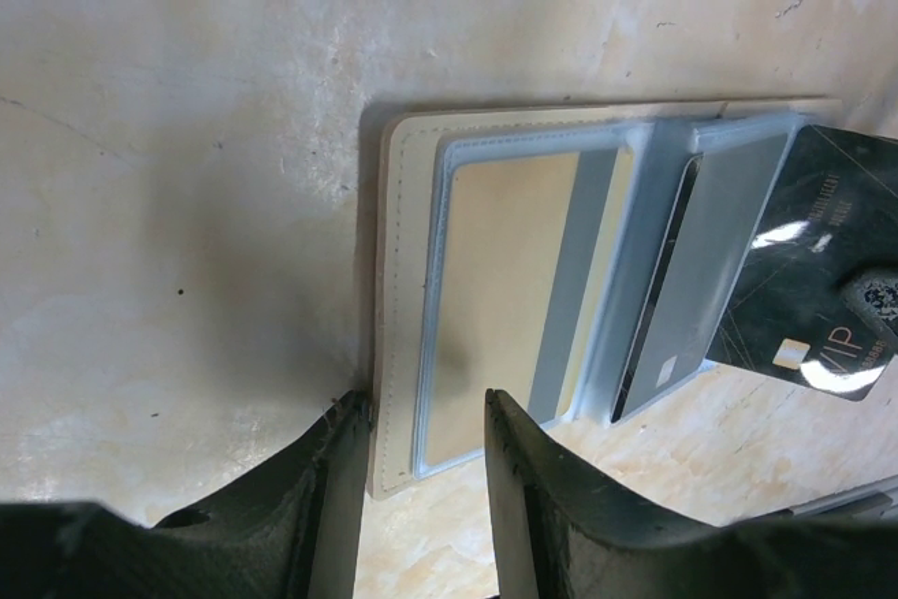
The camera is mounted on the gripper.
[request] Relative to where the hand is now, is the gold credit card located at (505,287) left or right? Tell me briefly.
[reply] right
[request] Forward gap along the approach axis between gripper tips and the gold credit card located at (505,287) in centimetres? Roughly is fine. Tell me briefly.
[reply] 2 centimetres ahead.
